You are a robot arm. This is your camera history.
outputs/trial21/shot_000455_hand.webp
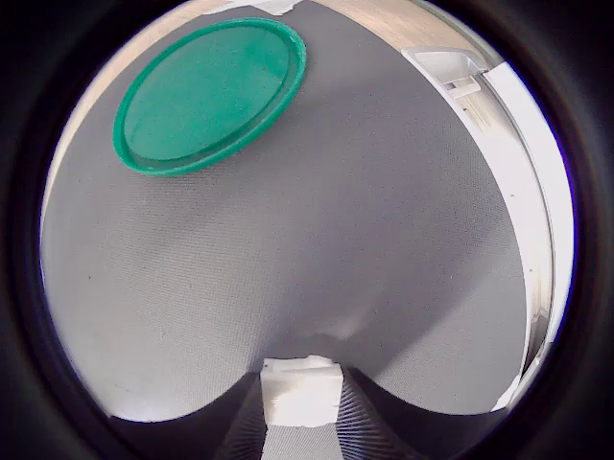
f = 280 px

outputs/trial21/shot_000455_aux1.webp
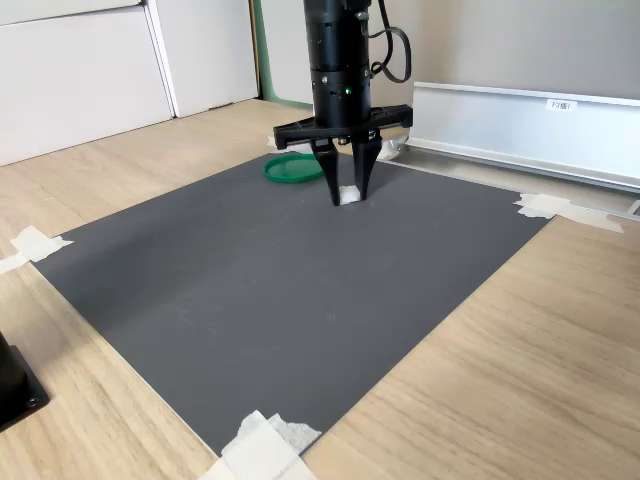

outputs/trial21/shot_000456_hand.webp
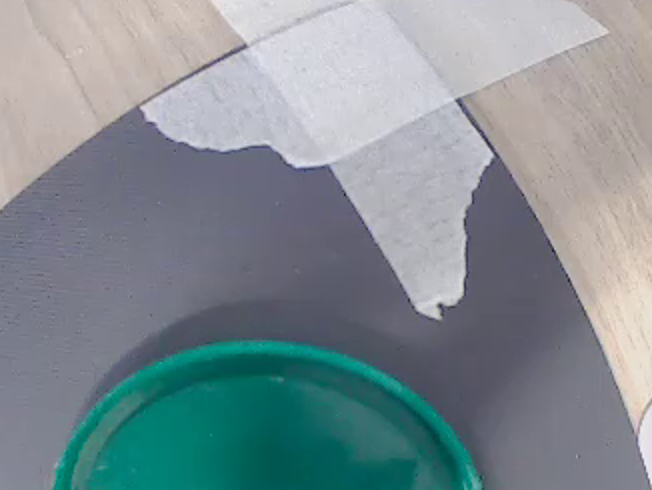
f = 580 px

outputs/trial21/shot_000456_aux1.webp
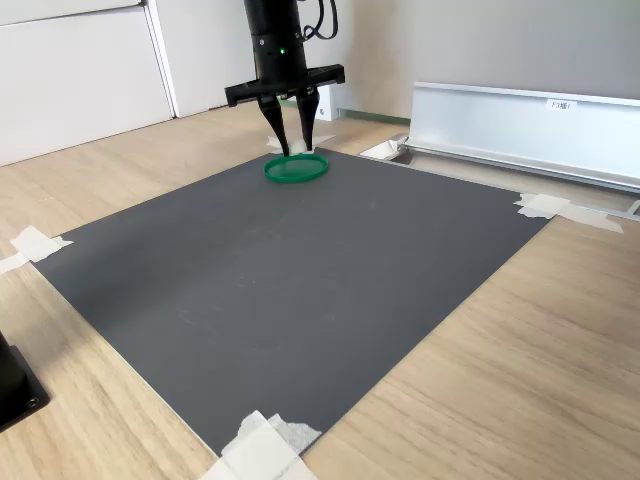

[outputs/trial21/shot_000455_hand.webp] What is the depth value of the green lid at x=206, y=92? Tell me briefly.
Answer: Around 7.5 cm.
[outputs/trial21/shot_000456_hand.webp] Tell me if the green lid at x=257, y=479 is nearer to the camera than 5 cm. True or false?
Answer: False.
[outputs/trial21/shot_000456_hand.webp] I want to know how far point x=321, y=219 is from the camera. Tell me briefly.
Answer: Maybe 10.3 cm.
